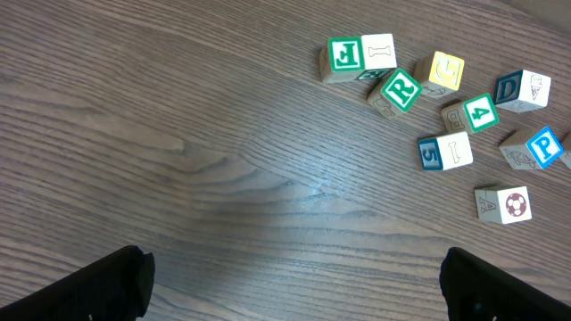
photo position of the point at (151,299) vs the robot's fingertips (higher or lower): lower
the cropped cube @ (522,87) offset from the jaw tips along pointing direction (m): 0.201
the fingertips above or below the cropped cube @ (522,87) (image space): below
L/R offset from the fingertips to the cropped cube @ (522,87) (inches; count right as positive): 8.7
